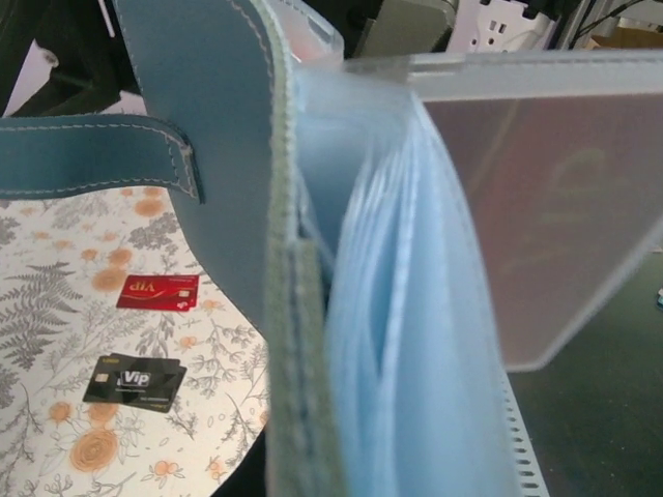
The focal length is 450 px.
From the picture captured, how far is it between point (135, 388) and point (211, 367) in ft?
0.258

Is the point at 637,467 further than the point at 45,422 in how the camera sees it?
Yes

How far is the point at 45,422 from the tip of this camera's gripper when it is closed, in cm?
44.3

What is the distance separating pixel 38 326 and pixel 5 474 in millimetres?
161

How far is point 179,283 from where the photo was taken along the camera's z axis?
56.5cm

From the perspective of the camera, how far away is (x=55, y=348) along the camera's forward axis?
47.6 cm

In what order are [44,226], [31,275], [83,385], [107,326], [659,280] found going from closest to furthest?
[83,385] < [107,326] < [31,275] < [44,226] < [659,280]

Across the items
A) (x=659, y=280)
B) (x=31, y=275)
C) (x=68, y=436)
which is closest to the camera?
(x=68, y=436)

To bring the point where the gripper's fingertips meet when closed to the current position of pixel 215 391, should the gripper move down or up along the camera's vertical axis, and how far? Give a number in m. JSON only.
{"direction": "down", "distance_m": 0.115}

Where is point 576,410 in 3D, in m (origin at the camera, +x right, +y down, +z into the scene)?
(0.274, 0.182, 0.502)

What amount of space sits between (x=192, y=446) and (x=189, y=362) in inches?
3.67

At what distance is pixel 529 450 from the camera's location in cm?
45.7

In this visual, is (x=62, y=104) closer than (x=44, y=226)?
Yes

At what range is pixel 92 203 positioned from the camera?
25.69 inches

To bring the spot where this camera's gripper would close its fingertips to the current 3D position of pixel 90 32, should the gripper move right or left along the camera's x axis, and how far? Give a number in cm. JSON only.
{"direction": "left", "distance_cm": 8.3}

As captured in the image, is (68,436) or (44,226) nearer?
(68,436)

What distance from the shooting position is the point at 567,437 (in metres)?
0.477

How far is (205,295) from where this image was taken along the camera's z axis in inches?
21.86

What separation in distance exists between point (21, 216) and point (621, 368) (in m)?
0.816

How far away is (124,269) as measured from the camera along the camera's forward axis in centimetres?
56.8

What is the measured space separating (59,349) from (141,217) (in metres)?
0.227

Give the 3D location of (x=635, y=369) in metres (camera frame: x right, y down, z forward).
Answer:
(0.377, 0.150, 0.555)

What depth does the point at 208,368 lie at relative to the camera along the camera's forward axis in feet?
1.585

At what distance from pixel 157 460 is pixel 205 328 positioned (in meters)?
0.151

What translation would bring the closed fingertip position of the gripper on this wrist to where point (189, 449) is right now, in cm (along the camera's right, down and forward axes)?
(-13.5, 15.5, 32.3)

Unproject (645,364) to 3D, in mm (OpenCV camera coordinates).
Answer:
(395, 146, 562)

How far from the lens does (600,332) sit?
590 mm
